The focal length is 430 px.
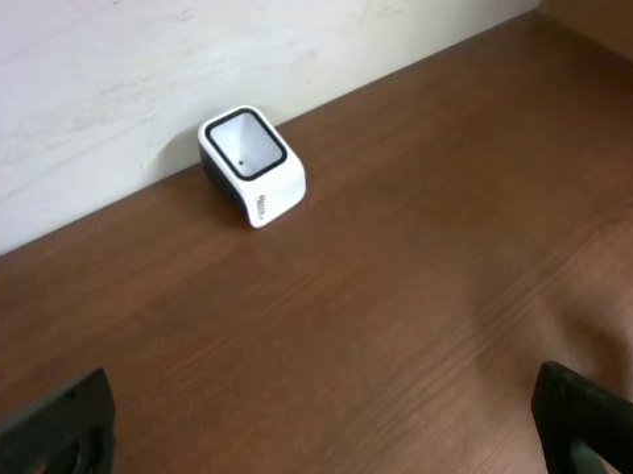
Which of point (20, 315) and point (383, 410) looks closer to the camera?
point (383, 410)

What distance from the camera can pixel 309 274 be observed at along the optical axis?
0.507 meters

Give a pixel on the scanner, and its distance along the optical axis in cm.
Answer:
(252, 166), 50.4 cm

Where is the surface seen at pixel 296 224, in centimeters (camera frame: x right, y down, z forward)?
(-2.6, -1.6, 54.8)

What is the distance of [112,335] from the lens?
1.473ft

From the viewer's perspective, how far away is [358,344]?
0.463 meters

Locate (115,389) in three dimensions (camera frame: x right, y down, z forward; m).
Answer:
(-0.196, 0.149, 0.419)

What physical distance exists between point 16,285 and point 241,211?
0.259 meters

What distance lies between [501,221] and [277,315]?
0.329 m

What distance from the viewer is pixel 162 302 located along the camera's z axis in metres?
0.474

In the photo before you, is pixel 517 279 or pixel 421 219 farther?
pixel 421 219

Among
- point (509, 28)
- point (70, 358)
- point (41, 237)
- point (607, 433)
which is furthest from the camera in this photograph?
point (509, 28)

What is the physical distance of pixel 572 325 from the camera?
1.617 feet

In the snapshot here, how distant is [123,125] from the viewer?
480mm

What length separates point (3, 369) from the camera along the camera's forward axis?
0.422 m

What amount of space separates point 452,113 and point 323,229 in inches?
12.91

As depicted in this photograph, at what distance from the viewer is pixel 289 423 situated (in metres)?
0.412

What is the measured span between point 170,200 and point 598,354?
0.544m
